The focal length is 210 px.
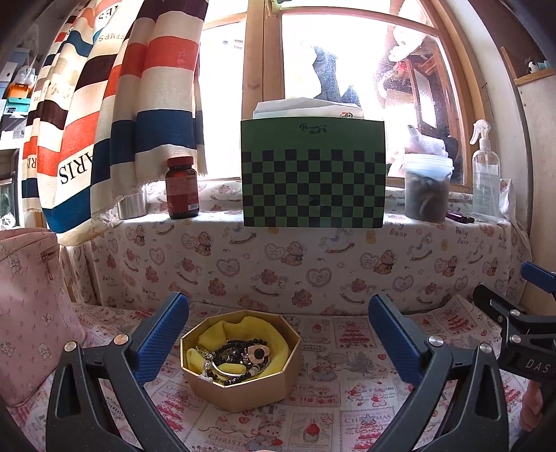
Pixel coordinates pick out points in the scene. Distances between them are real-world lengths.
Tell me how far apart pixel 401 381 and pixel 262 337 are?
16.6 cm

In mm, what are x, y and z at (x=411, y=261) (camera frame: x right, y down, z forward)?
(199, 43, 269)

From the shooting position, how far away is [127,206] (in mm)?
356

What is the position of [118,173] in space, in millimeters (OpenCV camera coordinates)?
(-230, -85, 239)

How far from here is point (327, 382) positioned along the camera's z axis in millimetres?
178

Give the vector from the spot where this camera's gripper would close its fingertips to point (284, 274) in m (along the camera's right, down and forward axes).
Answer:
(0.011, 0.026, 0.172)

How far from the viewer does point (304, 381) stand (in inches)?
7.16

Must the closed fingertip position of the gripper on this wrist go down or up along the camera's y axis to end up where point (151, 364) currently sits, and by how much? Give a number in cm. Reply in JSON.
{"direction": "down", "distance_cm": 1.7}

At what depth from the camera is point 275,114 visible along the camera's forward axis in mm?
253

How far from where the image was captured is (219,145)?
45.4 centimetres

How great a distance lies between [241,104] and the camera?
16.01 inches

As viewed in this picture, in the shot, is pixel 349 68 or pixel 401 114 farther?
pixel 401 114

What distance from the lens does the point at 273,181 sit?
0.802 ft

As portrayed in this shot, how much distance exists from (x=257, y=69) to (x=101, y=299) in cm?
62.5

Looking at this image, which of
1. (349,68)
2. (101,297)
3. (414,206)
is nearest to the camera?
(414,206)

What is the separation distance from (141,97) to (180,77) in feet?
0.230

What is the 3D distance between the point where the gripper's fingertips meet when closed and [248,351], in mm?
115

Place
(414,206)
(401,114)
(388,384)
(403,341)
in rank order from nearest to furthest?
(403,341)
(388,384)
(414,206)
(401,114)

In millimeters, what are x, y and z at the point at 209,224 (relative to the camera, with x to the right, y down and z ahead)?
(-97, -12, 298)

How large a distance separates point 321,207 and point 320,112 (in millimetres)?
128

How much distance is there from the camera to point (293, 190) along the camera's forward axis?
0.244 m

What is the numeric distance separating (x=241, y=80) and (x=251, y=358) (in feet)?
1.714

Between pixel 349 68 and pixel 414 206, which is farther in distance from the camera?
pixel 349 68

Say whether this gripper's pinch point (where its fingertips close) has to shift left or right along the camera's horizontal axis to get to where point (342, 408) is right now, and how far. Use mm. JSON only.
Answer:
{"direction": "right", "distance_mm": 61}

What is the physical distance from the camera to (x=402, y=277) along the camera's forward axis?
27.4 cm

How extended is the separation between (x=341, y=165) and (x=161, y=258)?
12.16 inches
